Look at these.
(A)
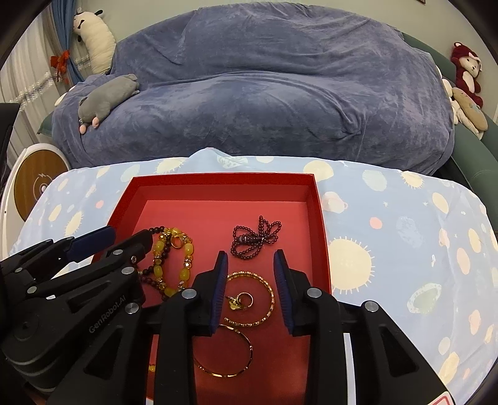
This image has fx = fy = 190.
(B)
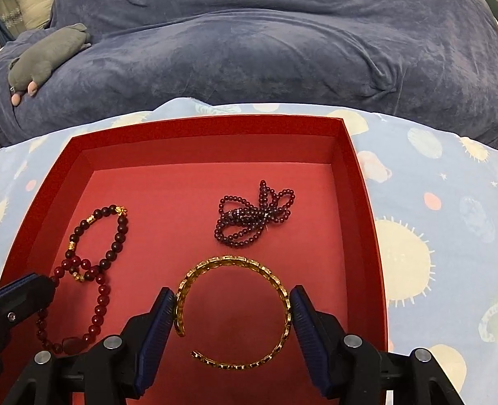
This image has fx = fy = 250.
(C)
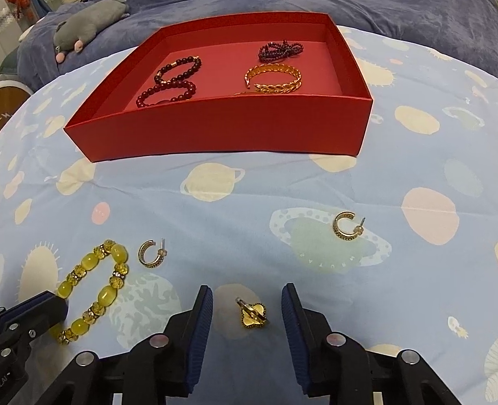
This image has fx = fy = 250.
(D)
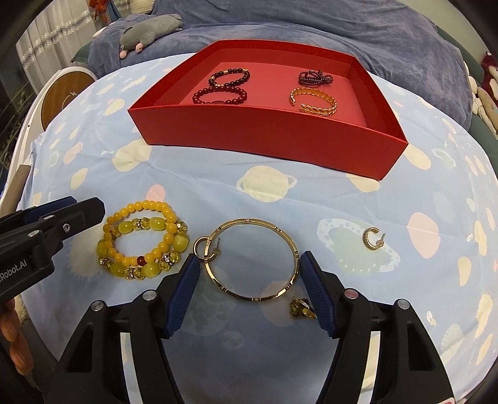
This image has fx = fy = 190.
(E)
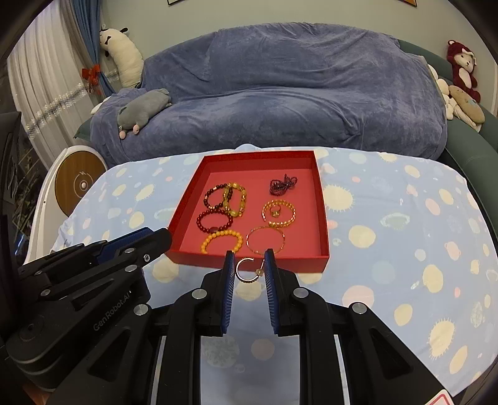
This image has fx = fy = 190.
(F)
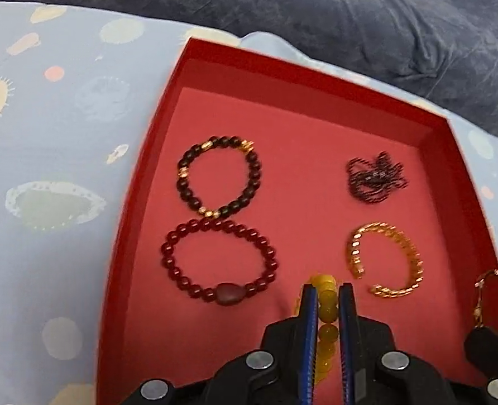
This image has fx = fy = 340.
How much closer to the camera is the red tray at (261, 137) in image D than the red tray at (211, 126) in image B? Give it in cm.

4.6 cm

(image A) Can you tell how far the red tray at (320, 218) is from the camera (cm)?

About 17.0 cm

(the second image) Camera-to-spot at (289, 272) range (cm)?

About 15.4 cm

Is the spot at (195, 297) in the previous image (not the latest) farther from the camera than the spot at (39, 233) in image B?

Nope

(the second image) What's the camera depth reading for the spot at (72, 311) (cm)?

About 14.1 cm

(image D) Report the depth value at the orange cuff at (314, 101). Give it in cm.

About 20.4 cm

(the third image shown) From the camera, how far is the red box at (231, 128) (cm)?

About 16.5 cm

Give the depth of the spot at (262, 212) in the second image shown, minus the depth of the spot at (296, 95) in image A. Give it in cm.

-42.6 cm

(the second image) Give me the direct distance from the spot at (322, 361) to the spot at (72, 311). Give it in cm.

About 17.6 cm

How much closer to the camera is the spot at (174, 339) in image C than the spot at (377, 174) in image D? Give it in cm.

6.2 cm

